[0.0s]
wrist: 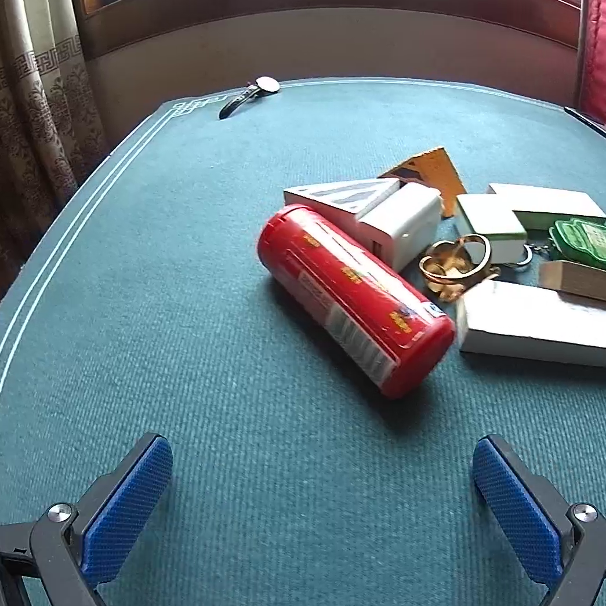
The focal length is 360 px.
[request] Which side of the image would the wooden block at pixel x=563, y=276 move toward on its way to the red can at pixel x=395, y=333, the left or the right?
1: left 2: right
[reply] 1
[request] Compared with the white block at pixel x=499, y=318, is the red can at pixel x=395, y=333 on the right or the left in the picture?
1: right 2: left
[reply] 2
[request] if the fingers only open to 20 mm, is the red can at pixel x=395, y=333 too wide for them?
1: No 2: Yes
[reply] 2
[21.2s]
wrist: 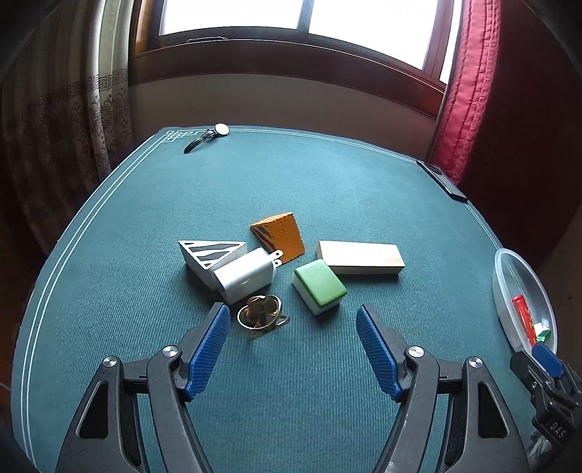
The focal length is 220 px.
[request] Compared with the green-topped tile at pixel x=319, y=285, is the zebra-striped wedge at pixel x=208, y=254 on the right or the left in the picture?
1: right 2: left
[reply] 2
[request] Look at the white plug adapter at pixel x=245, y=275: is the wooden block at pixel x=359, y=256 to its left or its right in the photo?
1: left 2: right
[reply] 2
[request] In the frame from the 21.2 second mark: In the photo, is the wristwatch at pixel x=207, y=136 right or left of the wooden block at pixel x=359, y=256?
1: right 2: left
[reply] 2
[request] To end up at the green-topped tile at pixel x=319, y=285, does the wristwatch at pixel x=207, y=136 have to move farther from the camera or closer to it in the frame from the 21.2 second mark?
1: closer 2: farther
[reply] 1
